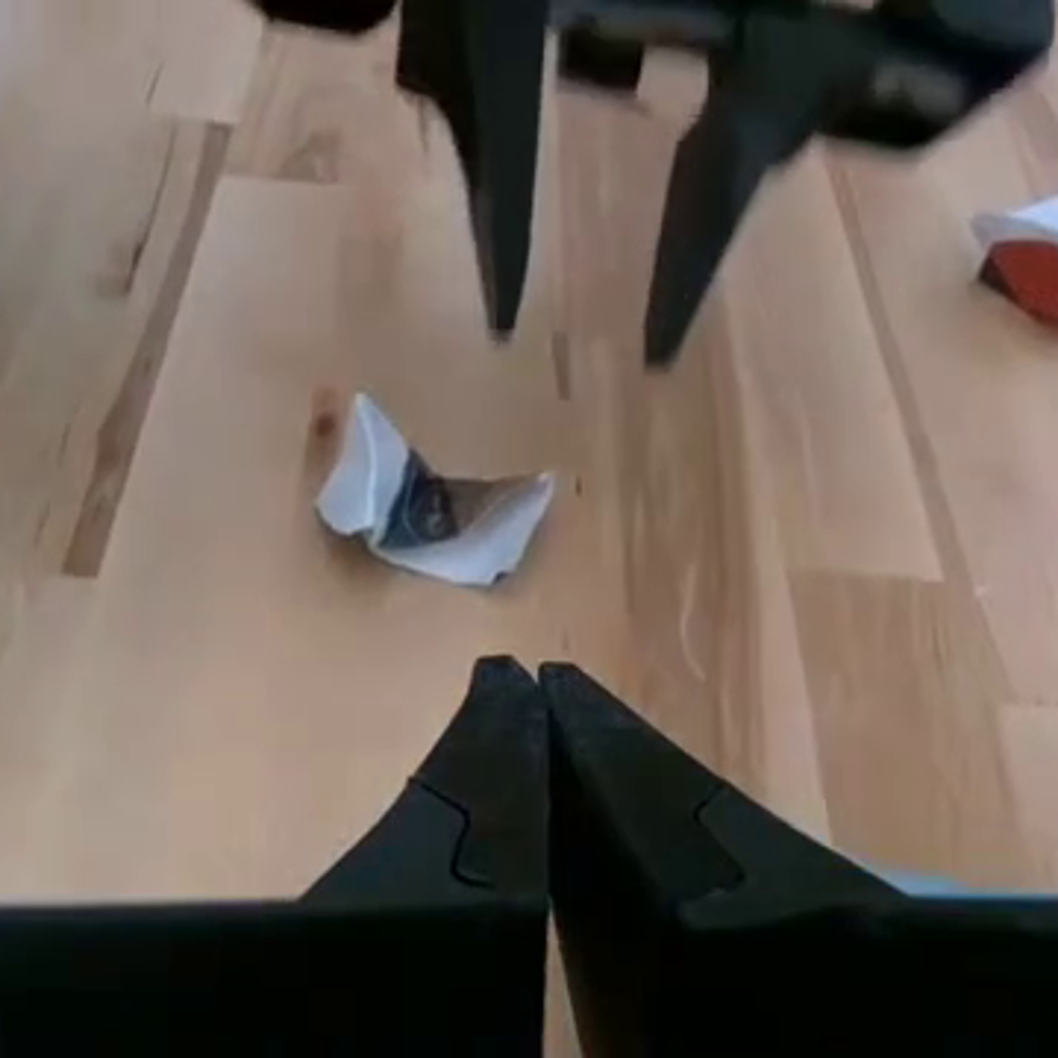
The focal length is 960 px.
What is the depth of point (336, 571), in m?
0.241
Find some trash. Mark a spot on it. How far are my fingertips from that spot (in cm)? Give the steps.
Where the fingertips would meet: at (545, 704), depth: about 11.0 cm
Trash: at (445, 527), depth: about 25.0 cm
Ahead = object depth - fingertip depth = 25.0 - 11.0 = 14.0 cm
Right of the fingertips: about -1.3 cm
Down from the fingertips: about -2.2 cm
Straight-line distance = sqrt(ahead^2 + right^2 + down^2) = sqrt(14.0^2 + (-1.3)^2 + (-2.2)^2) = 14.2 cm
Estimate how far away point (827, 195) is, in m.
0.345
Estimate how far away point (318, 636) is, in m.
0.230
